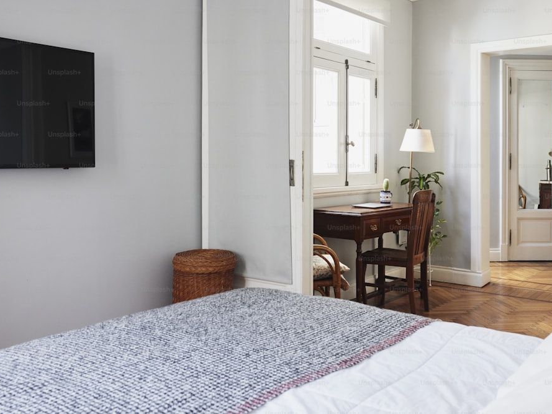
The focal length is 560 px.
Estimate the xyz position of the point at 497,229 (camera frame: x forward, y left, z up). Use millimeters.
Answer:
(6454, -2561, -265)

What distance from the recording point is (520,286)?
17.0 feet

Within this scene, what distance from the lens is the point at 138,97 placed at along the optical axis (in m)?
3.24

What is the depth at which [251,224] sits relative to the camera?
3.50m

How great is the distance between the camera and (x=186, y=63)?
139 inches

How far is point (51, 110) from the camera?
9.05 ft

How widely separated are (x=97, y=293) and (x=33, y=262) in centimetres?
42

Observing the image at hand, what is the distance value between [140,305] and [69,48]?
4.92ft

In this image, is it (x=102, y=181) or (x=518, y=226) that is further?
(x=518, y=226)

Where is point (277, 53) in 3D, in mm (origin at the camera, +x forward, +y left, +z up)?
(3291, -11, 900)

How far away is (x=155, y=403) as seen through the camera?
1.11 m

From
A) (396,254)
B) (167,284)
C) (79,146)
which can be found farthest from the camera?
(396,254)

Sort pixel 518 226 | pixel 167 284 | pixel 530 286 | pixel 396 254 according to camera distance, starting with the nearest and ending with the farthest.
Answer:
pixel 167 284 → pixel 396 254 → pixel 530 286 → pixel 518 226

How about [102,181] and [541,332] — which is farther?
[541,332]

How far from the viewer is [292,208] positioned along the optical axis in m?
3.30

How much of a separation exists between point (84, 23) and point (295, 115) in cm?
123

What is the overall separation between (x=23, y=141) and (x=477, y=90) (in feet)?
12.8

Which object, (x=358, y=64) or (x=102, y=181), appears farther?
(x=358, y=64)

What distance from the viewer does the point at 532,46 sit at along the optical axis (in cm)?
469

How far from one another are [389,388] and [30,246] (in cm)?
215

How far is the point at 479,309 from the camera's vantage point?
440 cm

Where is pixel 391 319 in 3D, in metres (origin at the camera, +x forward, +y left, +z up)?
(1.71, -0.35, -0.34)

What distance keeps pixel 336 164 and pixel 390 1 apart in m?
1.63
